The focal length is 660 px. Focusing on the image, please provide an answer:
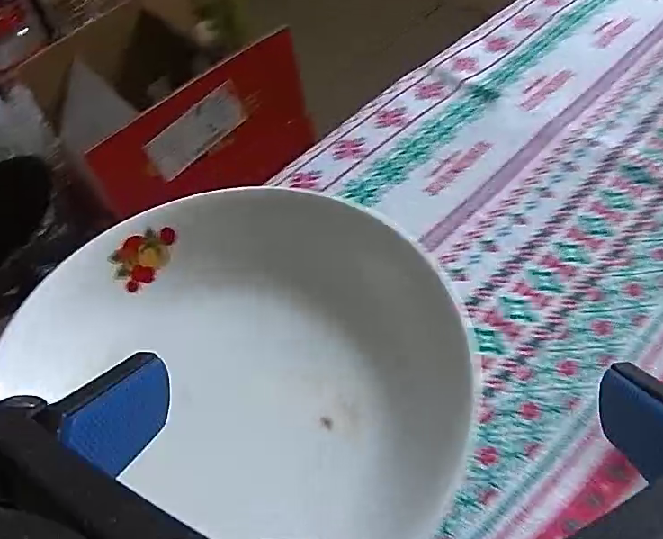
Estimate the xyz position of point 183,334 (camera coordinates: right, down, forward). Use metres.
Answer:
(-0.061, 0.027, 0.269)

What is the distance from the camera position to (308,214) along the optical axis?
26.2 centimetres

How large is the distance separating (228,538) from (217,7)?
1.18 m

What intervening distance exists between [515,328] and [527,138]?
0.11m

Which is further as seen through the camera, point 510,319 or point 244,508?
point 510,319

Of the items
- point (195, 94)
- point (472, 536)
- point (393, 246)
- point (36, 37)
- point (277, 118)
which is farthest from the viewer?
point (36, 37)

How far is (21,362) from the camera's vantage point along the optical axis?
0.802ft

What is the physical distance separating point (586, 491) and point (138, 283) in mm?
192

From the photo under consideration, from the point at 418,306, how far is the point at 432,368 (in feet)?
0.08

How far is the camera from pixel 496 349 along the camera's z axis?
240mm

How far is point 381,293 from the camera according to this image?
241mm

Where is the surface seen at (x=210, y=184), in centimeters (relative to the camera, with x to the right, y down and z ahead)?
(-16.2, -11.0, 87.7)

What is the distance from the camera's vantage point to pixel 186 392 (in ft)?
0.83

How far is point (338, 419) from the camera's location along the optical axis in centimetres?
23.1

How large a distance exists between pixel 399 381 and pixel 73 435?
142mm

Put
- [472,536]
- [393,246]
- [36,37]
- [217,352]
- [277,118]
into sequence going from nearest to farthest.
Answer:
[472,536] → [393,246] → [217,352] → [277,118] → [36,37]

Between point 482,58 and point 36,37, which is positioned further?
point 36,37

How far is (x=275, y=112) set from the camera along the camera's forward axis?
0.88m

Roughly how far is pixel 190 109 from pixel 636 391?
0.74m

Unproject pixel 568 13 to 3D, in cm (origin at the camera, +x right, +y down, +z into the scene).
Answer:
(13.8, -14.9, 35.6)

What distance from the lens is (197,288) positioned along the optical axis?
277mm

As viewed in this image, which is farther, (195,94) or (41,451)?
(195,94)

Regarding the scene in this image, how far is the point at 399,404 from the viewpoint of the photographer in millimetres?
222
